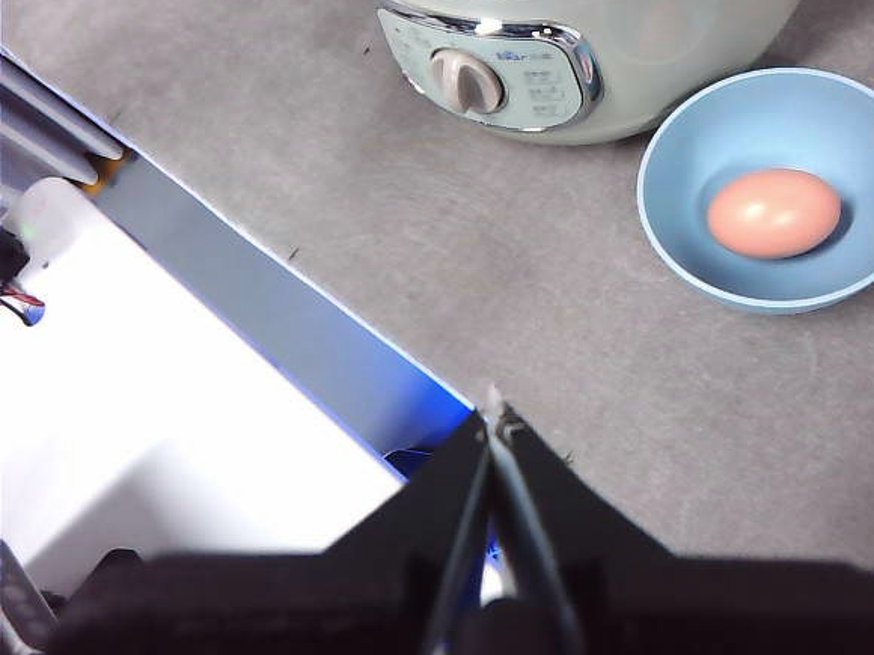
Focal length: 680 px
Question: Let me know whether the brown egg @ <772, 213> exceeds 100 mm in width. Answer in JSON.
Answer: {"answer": false}

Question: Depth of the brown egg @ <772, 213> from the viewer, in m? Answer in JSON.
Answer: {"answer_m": 0.321}

